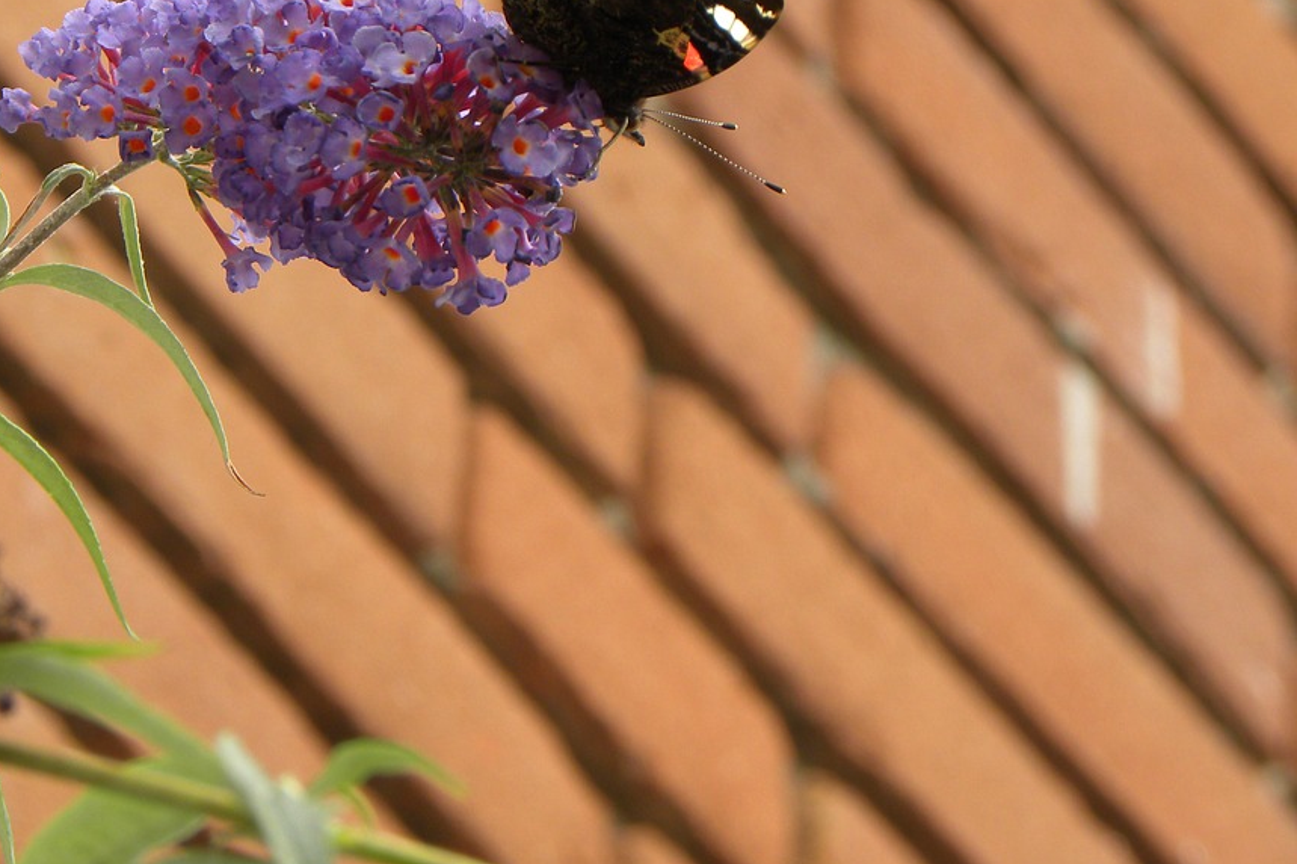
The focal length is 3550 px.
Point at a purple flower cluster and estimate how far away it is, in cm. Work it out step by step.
Location: (332, 115)
Edge pixels: (32, 40), (583, 178)
Apparent span = √((583 − 32)² + (178 − 40)²) = 568 px
Real span ≈ 7.5 cm
Distance = focal length × real span / apparent span = 3550 × 7.5 / 568 = 46.9 cm
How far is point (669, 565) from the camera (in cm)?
85.9
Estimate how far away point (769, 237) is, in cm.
92.3
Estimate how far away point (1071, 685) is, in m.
0.932
